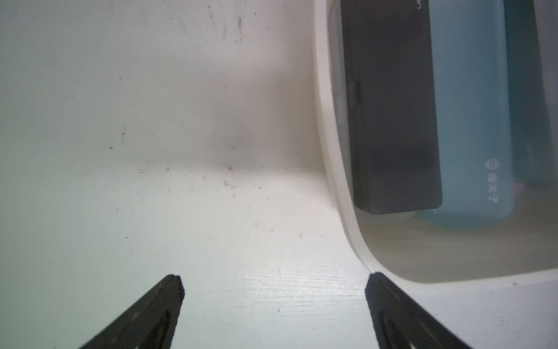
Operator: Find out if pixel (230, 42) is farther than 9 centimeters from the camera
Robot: yep
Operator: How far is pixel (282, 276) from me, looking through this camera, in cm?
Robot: About 20 centimeters.
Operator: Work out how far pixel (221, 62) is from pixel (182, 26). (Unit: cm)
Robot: About 5 centimeters.
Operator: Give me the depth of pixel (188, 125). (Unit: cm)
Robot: About 20 centimeters from the camera.
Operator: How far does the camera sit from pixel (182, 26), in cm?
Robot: Depth: 20 centimeters.
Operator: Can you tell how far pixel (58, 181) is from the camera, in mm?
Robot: Somewhere near 187 millimeters.
